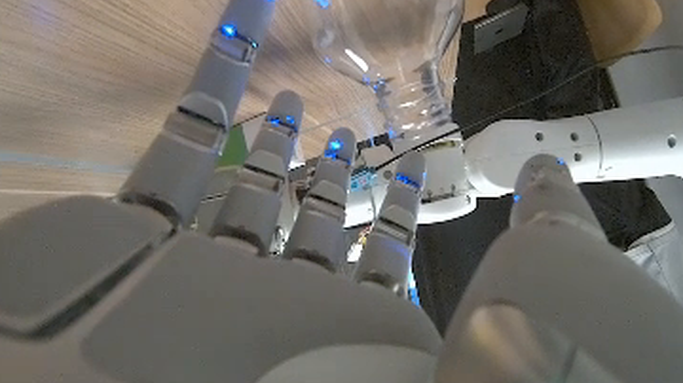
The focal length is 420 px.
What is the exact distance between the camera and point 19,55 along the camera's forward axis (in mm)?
291

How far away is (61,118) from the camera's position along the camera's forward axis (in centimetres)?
39.2

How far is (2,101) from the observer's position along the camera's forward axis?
33.8cm

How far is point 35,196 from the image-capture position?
59.7 centimetres

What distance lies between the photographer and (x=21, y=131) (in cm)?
39.7

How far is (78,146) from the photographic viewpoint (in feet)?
1.548

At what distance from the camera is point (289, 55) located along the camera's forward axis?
39.9 centimetres

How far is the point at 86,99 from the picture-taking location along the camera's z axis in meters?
0.370

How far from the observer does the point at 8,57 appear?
0.290m
